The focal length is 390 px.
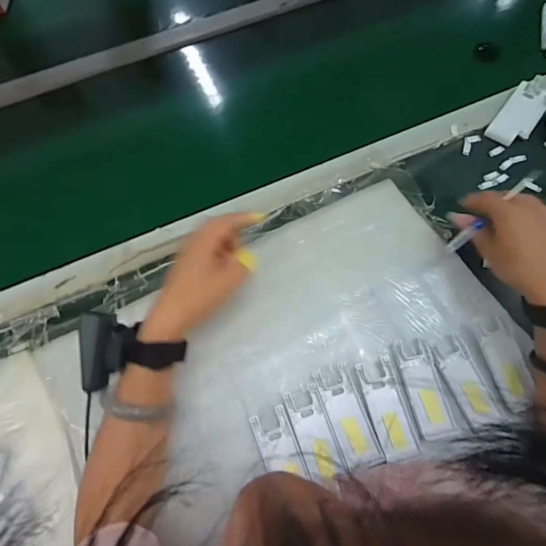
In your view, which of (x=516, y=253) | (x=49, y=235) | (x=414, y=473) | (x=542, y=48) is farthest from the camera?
(x=49, y=235)

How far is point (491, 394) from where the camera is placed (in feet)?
1.422

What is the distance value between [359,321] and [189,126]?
2.616ft

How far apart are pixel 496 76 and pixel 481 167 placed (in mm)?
148

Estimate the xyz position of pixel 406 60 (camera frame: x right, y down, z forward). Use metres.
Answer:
(0.209, -0.333, 0.618)

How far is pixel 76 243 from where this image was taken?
1.200 m

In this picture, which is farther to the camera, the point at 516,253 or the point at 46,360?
the point at 46,360

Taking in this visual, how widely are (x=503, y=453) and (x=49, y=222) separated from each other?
121.1cm

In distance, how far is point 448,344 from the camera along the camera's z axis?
0.452 metres

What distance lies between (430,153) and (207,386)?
43.7 cm

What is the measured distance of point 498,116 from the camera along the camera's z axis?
0.564 m

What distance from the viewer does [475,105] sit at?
56.7 cm

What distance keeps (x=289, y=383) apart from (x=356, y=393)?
7.4 cm

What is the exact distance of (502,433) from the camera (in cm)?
41.4

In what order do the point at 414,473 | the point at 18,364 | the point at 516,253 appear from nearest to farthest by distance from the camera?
the point at 414,473 < the point at 516,253 < the point at 18,364

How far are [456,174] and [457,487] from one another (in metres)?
0.403

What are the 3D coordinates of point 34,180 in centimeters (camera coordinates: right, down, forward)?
(-66.0, -25.7, 109.1)

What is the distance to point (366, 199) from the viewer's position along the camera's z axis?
52.4 cm

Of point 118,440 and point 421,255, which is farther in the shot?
point 421,255

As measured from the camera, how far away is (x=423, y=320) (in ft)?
1.527

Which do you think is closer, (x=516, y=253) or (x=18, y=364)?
(x=516, y=253)

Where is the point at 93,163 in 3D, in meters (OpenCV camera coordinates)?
(-0.507, -0.311, 1.117)

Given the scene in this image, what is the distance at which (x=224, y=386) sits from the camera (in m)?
0.452
